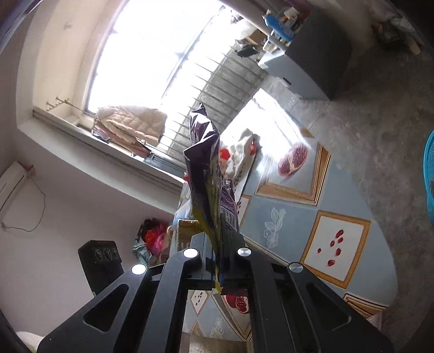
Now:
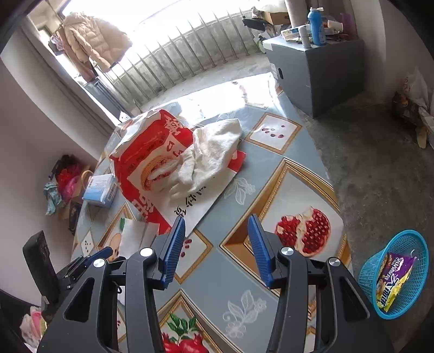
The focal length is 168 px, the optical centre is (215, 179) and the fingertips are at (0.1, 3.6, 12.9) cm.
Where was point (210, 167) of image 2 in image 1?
[240, 159]
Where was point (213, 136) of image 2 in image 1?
[237, 143]
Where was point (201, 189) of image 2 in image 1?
[240, 173]
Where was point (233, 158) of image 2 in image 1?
[251, 149]
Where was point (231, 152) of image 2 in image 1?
[248, 145]
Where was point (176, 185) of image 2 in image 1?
[227, 178]
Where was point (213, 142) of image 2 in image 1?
[238, 146]
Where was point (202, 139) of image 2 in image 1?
[234, 149]
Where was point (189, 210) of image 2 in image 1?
[237, 187]
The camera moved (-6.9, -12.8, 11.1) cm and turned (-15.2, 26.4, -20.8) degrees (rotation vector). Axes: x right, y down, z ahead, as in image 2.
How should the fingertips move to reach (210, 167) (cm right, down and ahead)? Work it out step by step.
In image 1: (240, 159)
Lens distortion: small
Corrected for the turn = (240, 159) rotated by (15.2, -26.4, 20.8) degrees = (176, 107)
Parallax in y = 107 - 167 = -60 px
Pixels from centre = 107 - 179 = -72 px
Depth = (focal length · move down - pixels from centre · move ahead) / parallax = (168 · (-12.8) - (-72) · 11.1) / (-60) = (-2150.4 - (-799.2)) / (-60) = -1351.2 / (-60) = 22.5 cm
Right of the camera = (x - centre x) · depth / focal length = (210 - 215) · 22.5 / 168 = -0.7 cm
Down from the camera = (y - centre y) · depth / focal length = (167 - 179) · 22.5 / 168 = -1.6 cm
From the fingertips = (right, down, depth) - fingertips = (-0.7, -1.6, 22.5) - (0.1, 3.6, 12.9) = (-0.8, -5.2, 9.6) cm
If I closed now, would that point be between the fingertips? no
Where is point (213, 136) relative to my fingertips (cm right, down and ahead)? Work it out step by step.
In image 1: (237, 143)
Lens distortion: small
Corrected for the turn = (237, 143) rotated by (15.2, -26.4, 20.8) degrees = (179, 87)
Parallax in y = 87 - 136 = -49 px
Pixels from centre = 87 - 179 = -92 px
Depth = (focal length · move down - pixels from centre · move ahead) / parallax = (168 · (-12.8) - (-92) · 11.1) / (-49) = (-2150.4 - (-1021.2)) / (-49) = -1129.2 / (-49) = 23.0 cm
Right of the camera = (x - centre x) · depth / focal length = (213 - 215) · 23.0 / 168 = -0.3 cm
Down from the camera = (y - centre y) · depth / focal length = (136 - 179) · 23.0 / 168 = -5.9 cm
From the fingertips = (right, down, depth) - fingertips = (-0.3, -5.9, 23.0) - (0.1, 3.6, 12.9) = (-0.4, -9.5, 10.1) cm
If I closed now, would that point be between the fingertips? no
